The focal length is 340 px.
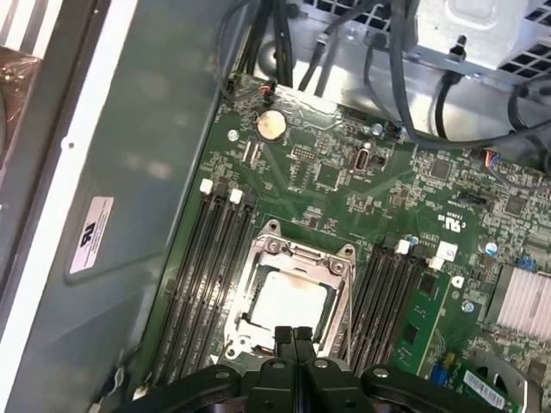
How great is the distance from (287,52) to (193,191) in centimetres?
12.2

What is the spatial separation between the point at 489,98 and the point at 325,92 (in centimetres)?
12.3

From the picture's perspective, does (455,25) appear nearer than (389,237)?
Yes

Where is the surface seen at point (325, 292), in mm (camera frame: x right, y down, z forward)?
(35, 55, 232)

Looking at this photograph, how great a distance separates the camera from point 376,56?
253mm

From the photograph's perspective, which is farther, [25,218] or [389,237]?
[389,237]

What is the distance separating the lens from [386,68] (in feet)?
0.829

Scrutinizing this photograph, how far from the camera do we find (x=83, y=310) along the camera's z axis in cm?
14.6

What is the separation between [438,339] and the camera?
239 millimetres

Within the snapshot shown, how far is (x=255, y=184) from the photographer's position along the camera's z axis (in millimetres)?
240

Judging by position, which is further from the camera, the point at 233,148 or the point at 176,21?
the point at 233,148

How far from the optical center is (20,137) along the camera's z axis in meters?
0.090

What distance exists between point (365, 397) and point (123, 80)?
0.403ft

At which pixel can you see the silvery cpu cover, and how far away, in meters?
(303, 255), 0.234 meters

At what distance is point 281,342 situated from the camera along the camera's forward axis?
0.140 m

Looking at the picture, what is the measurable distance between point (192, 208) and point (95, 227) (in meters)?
0.110

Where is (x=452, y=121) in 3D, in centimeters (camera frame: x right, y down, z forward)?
(13.2, -6.6, 25.1)

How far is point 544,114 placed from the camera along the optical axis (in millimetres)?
252
